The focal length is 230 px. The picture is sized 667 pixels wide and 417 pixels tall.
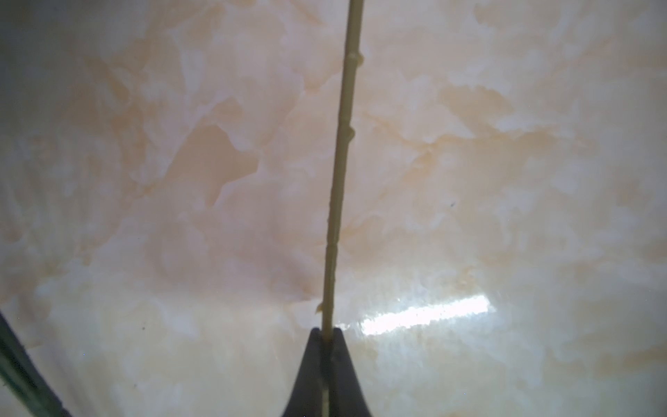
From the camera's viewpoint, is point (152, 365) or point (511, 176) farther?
point (152, 365)

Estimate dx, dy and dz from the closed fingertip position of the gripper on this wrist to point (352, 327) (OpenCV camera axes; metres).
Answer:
(0.015, 0.004, 0.021)

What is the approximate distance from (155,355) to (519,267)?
0.609 ft

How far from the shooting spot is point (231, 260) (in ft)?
0.36

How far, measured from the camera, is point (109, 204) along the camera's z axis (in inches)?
4.27

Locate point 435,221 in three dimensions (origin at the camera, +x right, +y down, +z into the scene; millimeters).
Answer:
(49, 5, 104)

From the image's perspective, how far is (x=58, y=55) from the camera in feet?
0.32

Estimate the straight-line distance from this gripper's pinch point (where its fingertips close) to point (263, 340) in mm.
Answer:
41

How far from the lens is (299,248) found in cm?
10.9

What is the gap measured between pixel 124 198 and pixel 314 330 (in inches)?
4.05

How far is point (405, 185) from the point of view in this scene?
3.98 inches

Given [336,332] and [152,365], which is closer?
[336,332]

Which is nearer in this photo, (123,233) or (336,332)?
(336,332)

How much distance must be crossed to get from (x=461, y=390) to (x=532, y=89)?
135 millimetres

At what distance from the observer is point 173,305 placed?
0.12 metres

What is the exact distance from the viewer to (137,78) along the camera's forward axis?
0.320ft

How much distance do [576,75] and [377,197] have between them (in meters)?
0.09

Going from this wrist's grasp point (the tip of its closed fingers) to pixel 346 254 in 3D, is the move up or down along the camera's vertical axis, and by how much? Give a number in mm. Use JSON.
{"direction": "up", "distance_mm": 31}

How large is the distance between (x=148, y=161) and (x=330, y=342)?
0.10 meters

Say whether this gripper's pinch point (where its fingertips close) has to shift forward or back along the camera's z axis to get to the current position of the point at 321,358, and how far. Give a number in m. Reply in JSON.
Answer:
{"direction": "back", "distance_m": 0.018}

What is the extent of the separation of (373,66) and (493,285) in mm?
106

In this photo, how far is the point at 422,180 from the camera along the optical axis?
0.10m

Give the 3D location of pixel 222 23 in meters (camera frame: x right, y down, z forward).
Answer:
(-0.040, -0.068, 0.092)

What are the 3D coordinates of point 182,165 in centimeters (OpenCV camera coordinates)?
(-6.3, -1.8, 10.4)

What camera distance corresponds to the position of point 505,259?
10.5cm
